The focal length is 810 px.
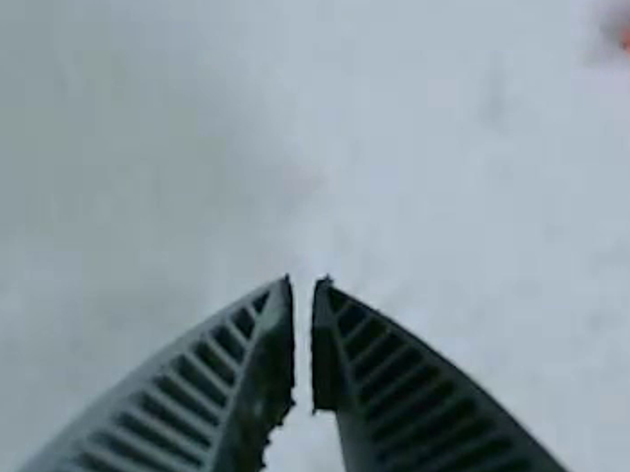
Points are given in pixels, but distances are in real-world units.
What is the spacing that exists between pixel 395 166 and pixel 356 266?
0.02 meters

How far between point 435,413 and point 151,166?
7.2 cm

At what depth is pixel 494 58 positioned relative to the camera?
14.1 cm

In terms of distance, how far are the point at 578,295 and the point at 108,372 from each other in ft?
0.28

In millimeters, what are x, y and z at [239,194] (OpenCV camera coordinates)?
(-13, -7, 143)

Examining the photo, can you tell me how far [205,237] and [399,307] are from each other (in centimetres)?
3.7

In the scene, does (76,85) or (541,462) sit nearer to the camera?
(541,462)

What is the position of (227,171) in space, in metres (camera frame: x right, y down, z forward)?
(-0.015, -0.011, 0.143)

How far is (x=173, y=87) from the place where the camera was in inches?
5.54

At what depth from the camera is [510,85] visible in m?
0.14

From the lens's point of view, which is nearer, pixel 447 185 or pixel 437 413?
pixel 437 413

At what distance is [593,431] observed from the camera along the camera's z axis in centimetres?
14.9

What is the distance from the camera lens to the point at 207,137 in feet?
0.47

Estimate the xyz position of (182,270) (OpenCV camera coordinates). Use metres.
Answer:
(-0.023, 0.006, 0.144)

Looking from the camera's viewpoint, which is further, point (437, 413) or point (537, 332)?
point (537, 332)

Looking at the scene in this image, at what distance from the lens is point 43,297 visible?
145 millimetres

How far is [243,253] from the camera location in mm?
144

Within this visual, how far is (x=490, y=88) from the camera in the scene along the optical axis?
0.465 feet

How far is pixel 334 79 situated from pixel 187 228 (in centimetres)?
3.7

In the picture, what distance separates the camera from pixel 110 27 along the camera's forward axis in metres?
0.14
